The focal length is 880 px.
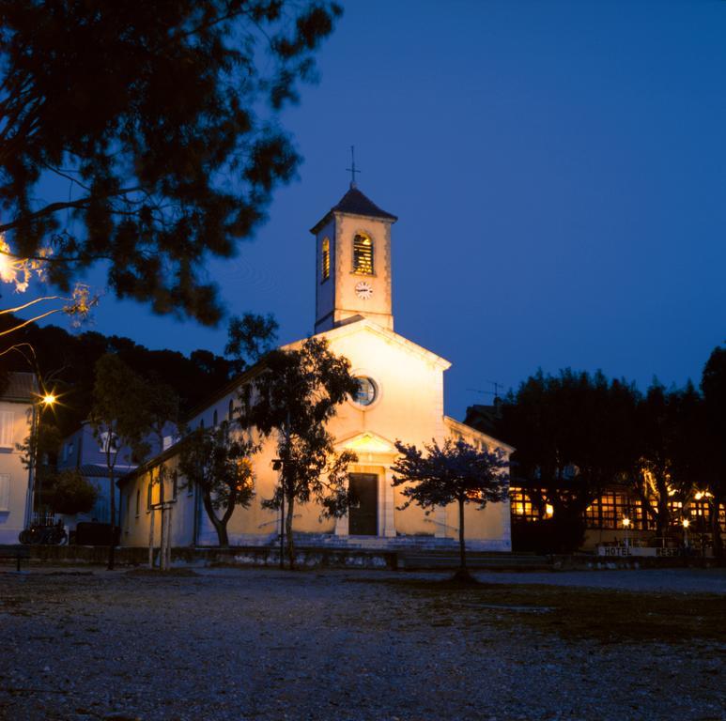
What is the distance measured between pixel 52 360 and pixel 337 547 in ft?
126

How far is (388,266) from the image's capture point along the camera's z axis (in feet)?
137

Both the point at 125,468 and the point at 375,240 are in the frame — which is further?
the point at 125,468

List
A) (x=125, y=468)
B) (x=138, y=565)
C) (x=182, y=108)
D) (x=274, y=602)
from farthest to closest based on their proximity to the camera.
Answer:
1. (x=125, y=468)
2. (x=138, y=565)
3. (x=274, y=602)
4. (x=182, y=108)

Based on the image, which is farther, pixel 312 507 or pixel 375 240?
pixel 375 240

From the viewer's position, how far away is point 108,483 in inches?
2243

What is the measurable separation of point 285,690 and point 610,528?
47179 millimetres

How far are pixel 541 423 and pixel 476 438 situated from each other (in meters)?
7.61

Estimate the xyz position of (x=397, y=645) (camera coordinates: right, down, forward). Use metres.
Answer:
(0.34, 2.78, 8.59)

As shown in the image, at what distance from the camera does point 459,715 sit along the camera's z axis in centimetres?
564

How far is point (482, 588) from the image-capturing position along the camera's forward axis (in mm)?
18250

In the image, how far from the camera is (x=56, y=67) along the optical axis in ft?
29.8

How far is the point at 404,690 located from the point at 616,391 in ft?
139

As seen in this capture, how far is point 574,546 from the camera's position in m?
43.4

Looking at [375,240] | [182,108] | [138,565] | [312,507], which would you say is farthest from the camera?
[375,240]

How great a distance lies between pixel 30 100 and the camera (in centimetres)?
931

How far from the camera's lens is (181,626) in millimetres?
9609

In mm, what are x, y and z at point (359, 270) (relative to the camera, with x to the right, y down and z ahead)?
(-175, -4186, 41125)

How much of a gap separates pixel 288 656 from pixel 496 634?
2748 millimetres

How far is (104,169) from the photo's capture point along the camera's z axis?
1022 centimetres

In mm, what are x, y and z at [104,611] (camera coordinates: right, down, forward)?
(-3238, 3149, 11047)

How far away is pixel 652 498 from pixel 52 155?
44.6 meters
